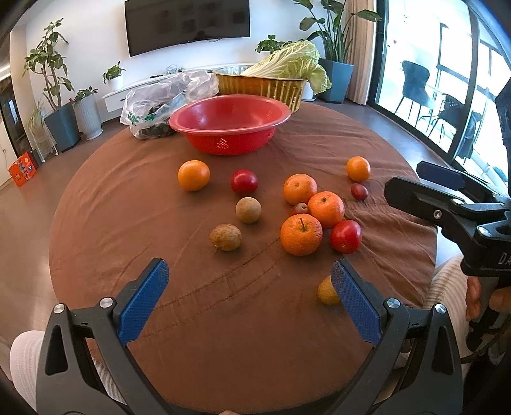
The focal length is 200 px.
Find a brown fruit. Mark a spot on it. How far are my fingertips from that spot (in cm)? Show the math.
Where the fingertips would meet: pixel (249, 255), depth ≈ 13.1 cm
Brown fruit: pixel (226, 237), depth ≈ 16.6 cm
Ahead = object depth − fingertip depth = 16.6 − 13.1 = 3.5 cm
Right of the fingertips ≈ -2.0 cm
Down from the fingertips ≈ -0.7 cm
Distance = √(ahead² + right² + down²) = √(3.5² + (-2.0)² + (-0.7)²) = 4.1 cm
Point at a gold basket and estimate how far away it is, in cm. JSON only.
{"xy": [288, 91], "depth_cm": 37.4}
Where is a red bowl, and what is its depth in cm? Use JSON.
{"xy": [224, 124], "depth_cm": 36.0}
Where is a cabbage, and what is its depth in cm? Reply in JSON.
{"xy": [297, 59], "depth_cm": 32.7}
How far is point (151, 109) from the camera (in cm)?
40.3
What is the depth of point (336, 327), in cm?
12.3
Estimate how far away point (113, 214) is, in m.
0.212
